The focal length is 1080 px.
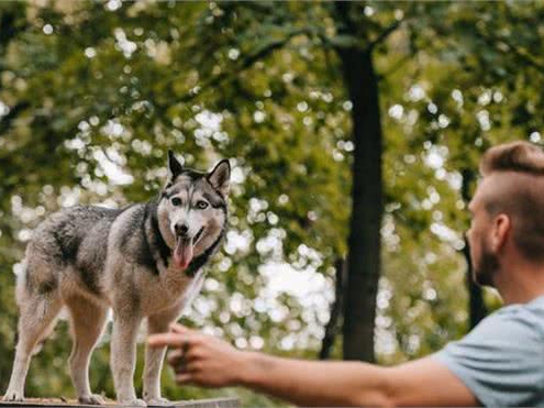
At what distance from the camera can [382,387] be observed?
97.7 inches

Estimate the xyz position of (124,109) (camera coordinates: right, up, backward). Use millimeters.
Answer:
(-1934, 1241, -14202)

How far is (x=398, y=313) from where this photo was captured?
99.7 ft

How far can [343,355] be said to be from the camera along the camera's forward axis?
13731mm

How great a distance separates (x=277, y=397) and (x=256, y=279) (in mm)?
18324

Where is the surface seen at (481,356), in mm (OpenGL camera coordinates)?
(485, -353, -2502)

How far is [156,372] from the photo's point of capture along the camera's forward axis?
6887mm

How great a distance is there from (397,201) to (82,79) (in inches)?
232

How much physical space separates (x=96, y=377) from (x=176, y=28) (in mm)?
6948

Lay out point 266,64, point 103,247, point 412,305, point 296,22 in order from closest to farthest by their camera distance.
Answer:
point 103,247 < point 296,22 < point 266,64 < point 412,305

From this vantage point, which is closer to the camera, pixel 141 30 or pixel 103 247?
pixel 103 247

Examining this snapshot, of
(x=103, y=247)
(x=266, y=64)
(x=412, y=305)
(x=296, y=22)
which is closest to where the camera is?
(x=103, y=247)

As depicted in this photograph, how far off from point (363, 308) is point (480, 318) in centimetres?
473

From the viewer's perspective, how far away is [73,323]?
7.51m

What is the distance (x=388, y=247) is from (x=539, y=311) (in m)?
24.3

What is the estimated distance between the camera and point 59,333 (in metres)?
19.7

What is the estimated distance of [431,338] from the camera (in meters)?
24.9

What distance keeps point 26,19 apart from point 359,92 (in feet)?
20.8

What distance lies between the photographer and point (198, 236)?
672cm

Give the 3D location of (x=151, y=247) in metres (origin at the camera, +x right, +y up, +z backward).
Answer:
(-0.77, -0.28, -6.88)

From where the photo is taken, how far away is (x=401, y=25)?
1413 centimetres

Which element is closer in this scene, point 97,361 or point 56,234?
point 56,234
